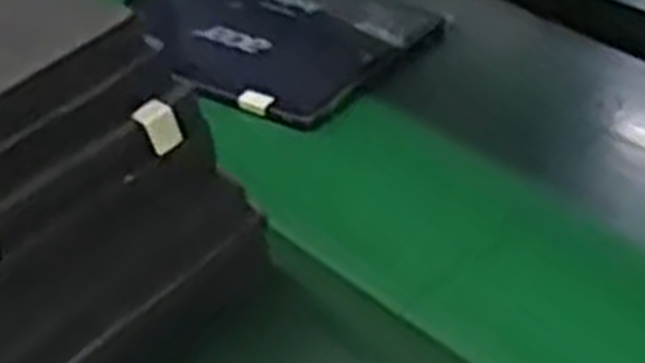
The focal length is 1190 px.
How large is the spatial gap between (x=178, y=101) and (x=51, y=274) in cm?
9.9

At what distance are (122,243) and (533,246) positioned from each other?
0.791ft

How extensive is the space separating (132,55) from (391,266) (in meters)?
0.197

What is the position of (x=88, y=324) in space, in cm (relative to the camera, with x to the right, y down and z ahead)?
(-10.7, 6.5, 57.2)

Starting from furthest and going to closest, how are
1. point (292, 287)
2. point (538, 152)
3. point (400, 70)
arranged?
point (400, 70)
point (538, 152)
point (292, 287)

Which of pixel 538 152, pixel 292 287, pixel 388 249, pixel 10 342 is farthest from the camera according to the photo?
pixel 538 152

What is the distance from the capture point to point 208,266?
0.606m

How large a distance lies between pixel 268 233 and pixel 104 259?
91 millimetres

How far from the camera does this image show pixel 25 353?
55.4cm

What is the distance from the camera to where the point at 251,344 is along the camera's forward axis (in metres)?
0.599

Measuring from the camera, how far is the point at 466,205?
70.8cm

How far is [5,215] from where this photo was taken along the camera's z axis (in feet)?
1.760

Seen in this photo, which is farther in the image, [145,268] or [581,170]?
[581,170]

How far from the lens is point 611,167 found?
726 mm

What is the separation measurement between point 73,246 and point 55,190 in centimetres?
2.8

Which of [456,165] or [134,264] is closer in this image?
[134,264]

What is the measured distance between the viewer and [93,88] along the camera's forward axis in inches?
21.76

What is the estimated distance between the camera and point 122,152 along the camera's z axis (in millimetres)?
566

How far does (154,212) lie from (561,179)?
27.0cm

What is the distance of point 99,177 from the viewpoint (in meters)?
0.562

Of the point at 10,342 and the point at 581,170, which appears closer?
the point at 10,342

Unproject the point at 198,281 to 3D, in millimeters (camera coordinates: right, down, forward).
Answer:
(-60, 49, 605)

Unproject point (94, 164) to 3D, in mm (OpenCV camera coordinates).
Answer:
(-103, -9, 559)
